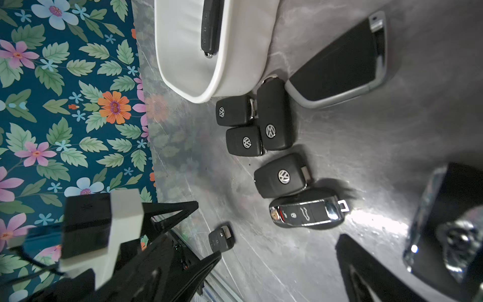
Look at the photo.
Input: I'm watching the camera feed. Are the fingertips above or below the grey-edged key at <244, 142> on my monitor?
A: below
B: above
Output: A: below
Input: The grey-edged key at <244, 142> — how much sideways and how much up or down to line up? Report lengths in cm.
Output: 0.5 centimeters left, 0.8 centimeters up.
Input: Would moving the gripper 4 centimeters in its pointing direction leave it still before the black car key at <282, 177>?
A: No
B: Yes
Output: B: Yes
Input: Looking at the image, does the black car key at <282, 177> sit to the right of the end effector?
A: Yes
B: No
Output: A: Yes
